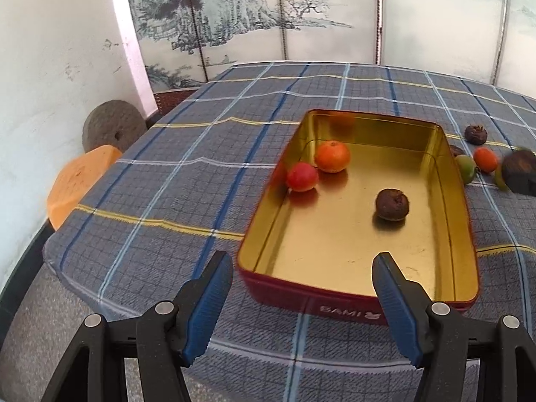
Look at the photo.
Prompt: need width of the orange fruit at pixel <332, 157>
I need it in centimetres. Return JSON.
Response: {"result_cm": 4.0}

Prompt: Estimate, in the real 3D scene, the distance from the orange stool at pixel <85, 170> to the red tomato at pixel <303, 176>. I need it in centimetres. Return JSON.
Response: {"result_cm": 81.5}

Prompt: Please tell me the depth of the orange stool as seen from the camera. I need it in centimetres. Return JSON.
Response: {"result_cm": 65.3}

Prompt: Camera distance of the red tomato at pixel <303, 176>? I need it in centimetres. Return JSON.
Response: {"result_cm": 27.1}

